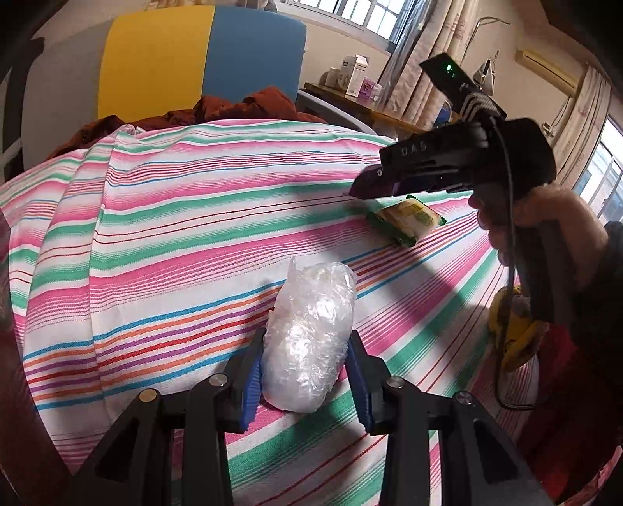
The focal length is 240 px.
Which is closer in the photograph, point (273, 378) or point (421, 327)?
point (273, 378)

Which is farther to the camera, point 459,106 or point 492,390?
point 492,390

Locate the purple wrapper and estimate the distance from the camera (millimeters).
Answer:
[413,219], 227 millimeters

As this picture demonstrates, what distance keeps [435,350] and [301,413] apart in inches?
4.21

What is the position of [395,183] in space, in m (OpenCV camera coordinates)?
(0.082, -0.082, 0.199)

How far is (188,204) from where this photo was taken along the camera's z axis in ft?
0.57

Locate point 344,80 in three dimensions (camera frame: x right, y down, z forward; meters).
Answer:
(0.191, -0.966, 0.911)

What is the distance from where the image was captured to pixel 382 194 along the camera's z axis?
0.718ft

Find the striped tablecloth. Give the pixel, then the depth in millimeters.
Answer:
(175, 233), 153 millimeters

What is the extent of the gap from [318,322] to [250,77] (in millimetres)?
912

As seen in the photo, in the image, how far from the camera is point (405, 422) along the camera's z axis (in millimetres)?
56

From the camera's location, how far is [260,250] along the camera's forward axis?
165 mm

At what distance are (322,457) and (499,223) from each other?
181mm

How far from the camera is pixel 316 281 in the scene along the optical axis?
0.12 m

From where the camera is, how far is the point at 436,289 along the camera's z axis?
0.19 m

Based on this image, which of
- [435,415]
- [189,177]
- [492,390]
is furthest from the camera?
[189,177]

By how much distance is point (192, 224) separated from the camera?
0.16 m

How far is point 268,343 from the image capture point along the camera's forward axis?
10.5cm

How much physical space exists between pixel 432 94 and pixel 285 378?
1.73 m
